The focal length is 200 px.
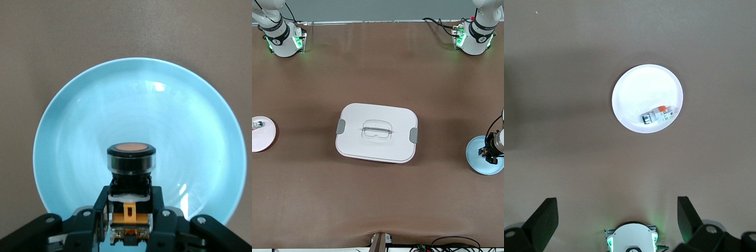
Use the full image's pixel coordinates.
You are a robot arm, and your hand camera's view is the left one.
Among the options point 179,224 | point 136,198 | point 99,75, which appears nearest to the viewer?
point 179,224

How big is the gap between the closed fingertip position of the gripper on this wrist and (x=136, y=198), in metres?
0.036

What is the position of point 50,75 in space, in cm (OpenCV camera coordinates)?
(-6.9, -4.7, 19.4)

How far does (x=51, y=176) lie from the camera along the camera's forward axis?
196 mm

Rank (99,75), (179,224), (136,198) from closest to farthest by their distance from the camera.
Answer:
(179,224), (136,198), (99,75)

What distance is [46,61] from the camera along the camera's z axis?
0.631ft

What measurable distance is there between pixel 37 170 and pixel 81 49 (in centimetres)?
11.5

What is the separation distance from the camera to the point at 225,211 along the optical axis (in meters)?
0.174

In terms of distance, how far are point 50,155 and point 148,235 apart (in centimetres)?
11.2

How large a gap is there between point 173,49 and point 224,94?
0.200ft

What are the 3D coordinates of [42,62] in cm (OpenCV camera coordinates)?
(-7.6, -5.8, 19.3)

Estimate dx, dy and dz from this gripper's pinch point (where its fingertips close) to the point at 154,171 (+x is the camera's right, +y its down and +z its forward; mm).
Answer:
(22, -21, 25)

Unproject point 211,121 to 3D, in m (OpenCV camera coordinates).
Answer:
(0.075, -0.004, 0.172)

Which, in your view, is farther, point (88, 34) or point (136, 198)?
point (88, 34)

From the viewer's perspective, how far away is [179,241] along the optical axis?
0.103 m

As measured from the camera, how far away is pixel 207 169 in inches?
7.12

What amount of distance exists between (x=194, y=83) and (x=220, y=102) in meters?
0.027

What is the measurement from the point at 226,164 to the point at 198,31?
119 millimetres

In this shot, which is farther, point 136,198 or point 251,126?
point 251,126

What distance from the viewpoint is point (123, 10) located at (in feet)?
0.583

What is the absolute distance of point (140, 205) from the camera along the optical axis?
136 mm

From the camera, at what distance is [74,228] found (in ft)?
0.343

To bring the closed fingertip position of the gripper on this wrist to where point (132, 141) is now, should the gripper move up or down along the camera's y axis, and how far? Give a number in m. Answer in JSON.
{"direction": "up", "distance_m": 0.050}

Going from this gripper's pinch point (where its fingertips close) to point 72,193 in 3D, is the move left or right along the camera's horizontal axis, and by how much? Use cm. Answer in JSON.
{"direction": "left", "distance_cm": 5.6}

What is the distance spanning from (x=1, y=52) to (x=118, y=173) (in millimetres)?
159

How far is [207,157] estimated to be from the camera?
7.06 inches
